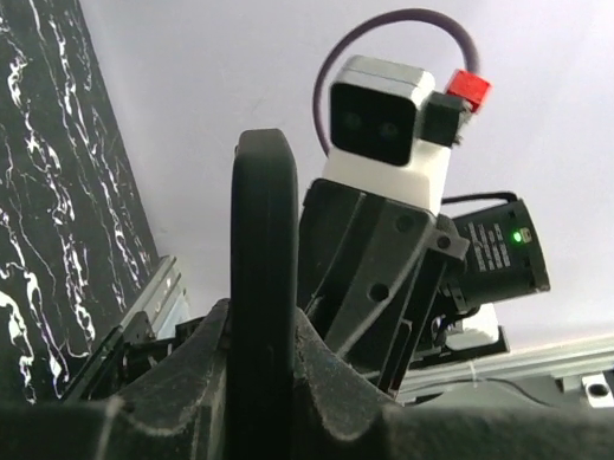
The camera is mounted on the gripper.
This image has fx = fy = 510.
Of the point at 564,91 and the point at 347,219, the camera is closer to the point at 347,219.
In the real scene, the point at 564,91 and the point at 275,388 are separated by 0.779 m, point to point.
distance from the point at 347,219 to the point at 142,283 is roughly 0.517 m
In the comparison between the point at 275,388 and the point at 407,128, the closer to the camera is the point at 275,388.
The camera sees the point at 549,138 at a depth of 0.768 m.
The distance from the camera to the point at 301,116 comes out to 0.751 m.
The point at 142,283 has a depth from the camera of 0.680 m.
